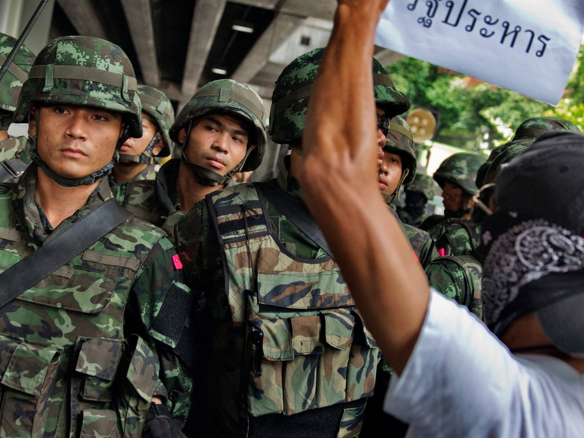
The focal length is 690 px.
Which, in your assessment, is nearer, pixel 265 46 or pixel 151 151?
pixel 151 151

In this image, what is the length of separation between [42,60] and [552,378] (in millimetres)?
2109

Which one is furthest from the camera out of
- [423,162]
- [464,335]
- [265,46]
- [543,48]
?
[423,162]

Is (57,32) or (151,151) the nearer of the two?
(151,151)

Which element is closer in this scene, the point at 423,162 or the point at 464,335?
the point at 464,335

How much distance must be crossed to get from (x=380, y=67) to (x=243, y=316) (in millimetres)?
1236

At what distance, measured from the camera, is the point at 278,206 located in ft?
8.44

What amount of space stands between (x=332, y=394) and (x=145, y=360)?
667mm

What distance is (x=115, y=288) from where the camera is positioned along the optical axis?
7.51ft

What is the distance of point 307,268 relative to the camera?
8.10 ft

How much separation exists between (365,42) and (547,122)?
3869 millimetres

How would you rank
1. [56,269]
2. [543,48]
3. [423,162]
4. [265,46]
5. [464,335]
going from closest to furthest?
[464,335]
[543,48]
[56,269]
[265,46]
[423,162]

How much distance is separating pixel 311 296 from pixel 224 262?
1.09ft

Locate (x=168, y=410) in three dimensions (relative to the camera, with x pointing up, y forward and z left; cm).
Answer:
(-65, 234, 42)

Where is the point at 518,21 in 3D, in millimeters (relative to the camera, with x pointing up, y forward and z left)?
(486, 1692, -554)

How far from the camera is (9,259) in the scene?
2297 mm

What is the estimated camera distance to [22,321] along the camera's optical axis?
7.40 ft

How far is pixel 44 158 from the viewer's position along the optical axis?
242 cm

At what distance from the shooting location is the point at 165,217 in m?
4.43

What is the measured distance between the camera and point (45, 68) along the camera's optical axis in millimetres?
2463

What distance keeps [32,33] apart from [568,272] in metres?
8.44

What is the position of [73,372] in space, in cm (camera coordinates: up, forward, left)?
(-50, 221, 71)

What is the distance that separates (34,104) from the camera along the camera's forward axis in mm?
2500
